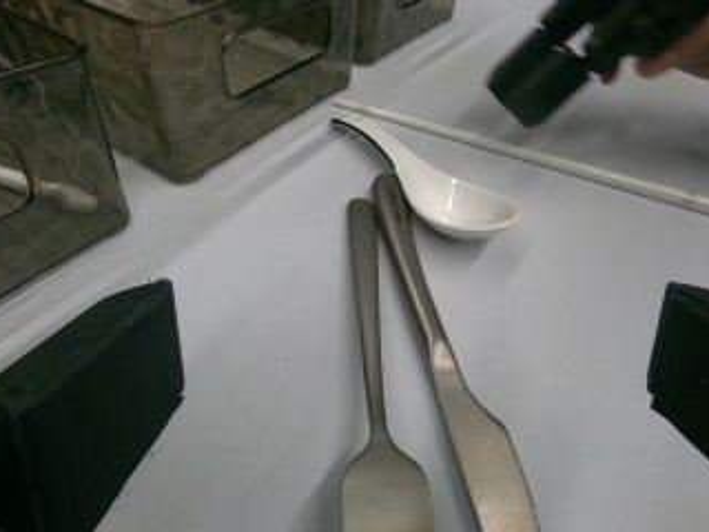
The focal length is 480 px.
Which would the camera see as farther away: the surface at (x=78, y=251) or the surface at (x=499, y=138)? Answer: The surface at (x=499, y=138)
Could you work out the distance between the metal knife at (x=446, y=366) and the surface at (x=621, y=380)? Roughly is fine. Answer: 3 in
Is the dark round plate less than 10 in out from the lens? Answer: Can't see any dark round plate
